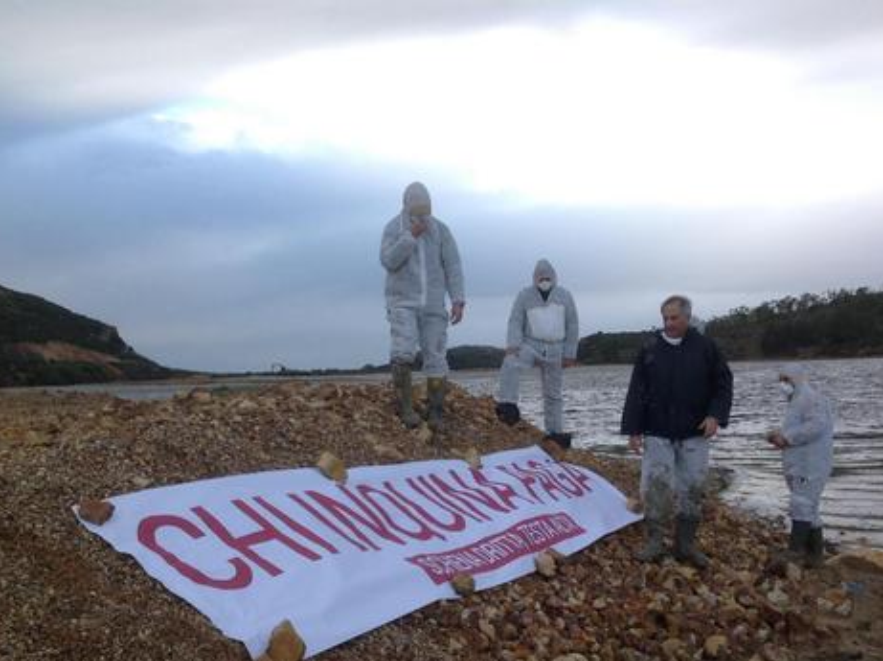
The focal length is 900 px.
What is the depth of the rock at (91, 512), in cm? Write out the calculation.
Endpoints: (74, 509), (114, 510)
Physical span ≈ 20.2 cm
Span in the image = sqrt((114 - 74)^2 + (510 - 509)^2) = 40 px
Depth = focal length * physical span / span in the image = 900 * 20.2 / 40 = 454.5 cm
